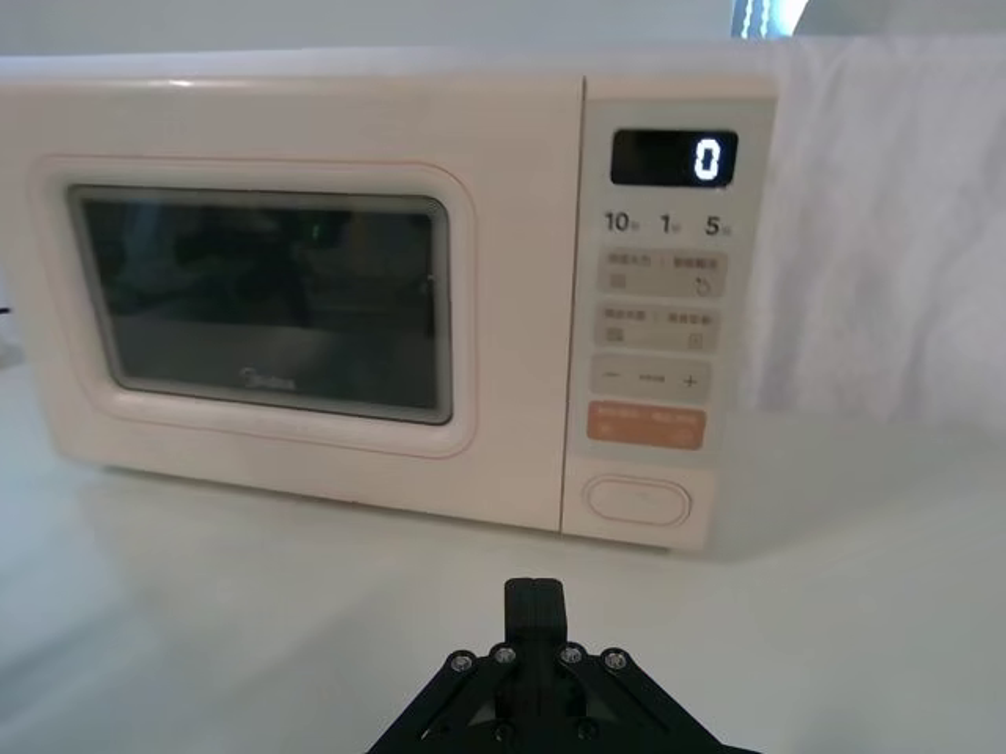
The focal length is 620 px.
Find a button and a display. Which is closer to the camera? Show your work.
Button: at (637, 501), depth ≈ 33.6 cm
Display: at (648, 157), depth ≈ 26.8 cm
Comparison: 26.8 < 33.6
Closer to the camera: display
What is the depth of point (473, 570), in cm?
34.4
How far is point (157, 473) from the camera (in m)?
0.426
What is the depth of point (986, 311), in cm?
54.3
